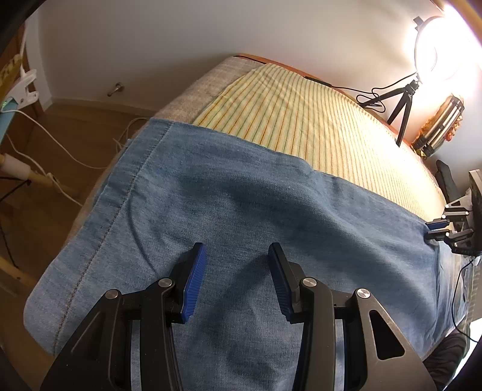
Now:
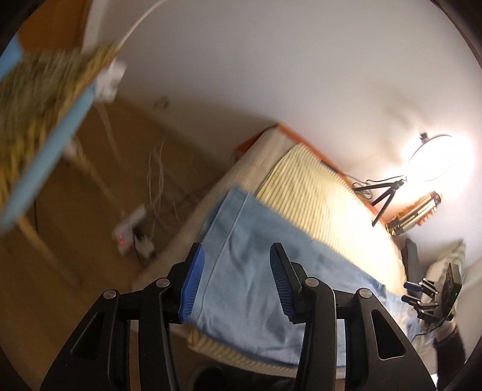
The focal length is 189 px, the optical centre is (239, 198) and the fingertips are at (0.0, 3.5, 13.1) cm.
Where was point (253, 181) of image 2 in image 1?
[191, 108]
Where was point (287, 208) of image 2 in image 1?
[255, 128]
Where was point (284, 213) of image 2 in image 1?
[249, 134]
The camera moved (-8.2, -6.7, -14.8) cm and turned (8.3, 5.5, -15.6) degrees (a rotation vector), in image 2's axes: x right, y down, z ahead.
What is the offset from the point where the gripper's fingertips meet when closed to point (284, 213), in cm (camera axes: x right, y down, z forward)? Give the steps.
Same point in image 1: (249, 134)
Lens distortion: small
With the camera's turn undone = (249, 134) rotated by (-8.3, -5.5, 15.6) degrees = (244, 166)
Shift in y = 166 - 213 = -47 px
Pixels from centre = 166 - 198 = -32 px
Depth = (focal length * move down - pixels from centre * move ahead) / shift = (189 * (-6.7) - (-32) * (-14.8)) / (-47) = (-1266.3 - 473.6) / (-47) = -1739.9 / (-47) = 37.0 cm
Right of the camera ≈ 9.1 cm
Down from the camera ≈ 2.9 cm
From the fingertips = (right, down, depth) - fingertips = (9.1, 2.9, 37.0) - (0.0, 3.5, 13.1) = (9.1, -0.6, 23.9) cm
Is that point where the fingertips would close? no
